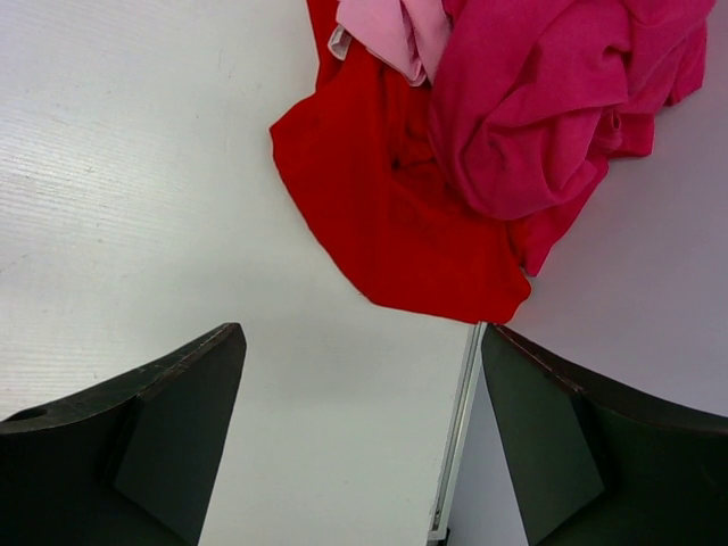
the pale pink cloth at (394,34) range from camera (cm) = 31.1
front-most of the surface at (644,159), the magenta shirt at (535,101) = magenta shirt at (535,101)
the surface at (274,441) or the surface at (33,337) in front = surface at (33,337)
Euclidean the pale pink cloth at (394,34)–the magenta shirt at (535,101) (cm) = 10.8
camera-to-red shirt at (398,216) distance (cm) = 37.1
